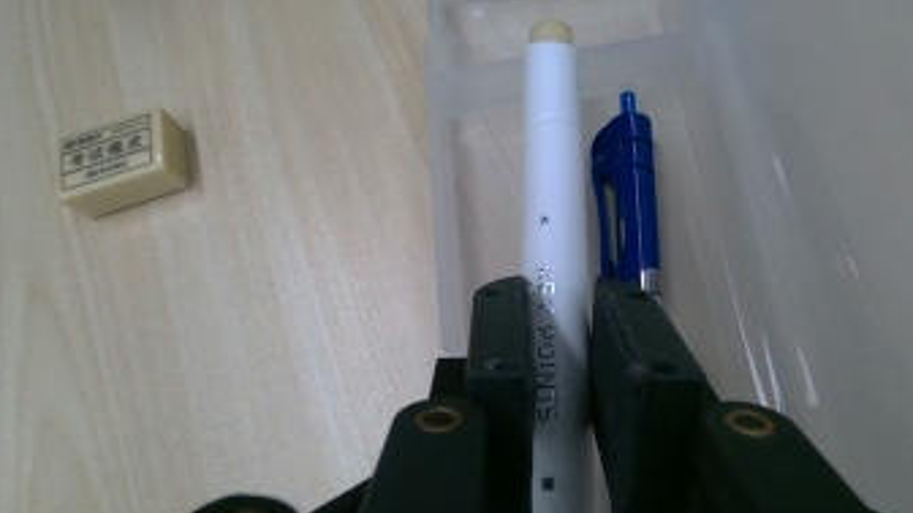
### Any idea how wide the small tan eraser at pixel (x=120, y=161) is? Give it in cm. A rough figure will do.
2 cm.

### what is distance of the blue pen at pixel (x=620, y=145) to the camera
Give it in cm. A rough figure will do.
15 cm.

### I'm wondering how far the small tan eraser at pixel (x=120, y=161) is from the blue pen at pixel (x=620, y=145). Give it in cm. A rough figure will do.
14 cm.

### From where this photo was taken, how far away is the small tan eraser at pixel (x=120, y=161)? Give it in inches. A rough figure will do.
7 in.

